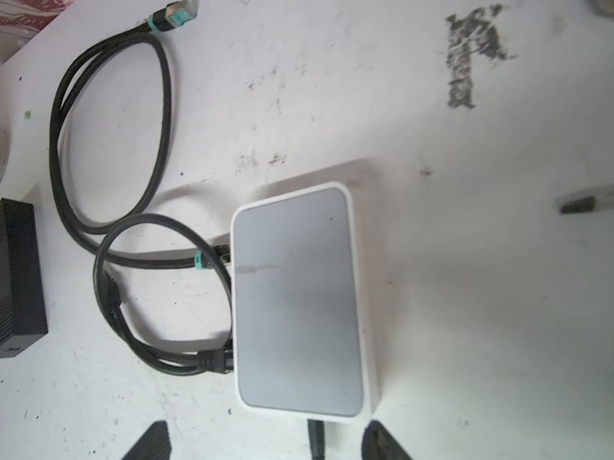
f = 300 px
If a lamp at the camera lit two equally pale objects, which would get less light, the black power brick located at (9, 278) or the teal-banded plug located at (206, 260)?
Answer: the black power brick
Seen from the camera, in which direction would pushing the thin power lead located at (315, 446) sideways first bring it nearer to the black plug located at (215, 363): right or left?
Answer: left
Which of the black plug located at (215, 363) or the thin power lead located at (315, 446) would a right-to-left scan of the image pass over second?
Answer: the black plug
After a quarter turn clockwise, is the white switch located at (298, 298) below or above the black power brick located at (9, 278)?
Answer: below
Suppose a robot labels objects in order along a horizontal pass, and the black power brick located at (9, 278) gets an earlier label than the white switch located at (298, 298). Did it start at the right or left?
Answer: left
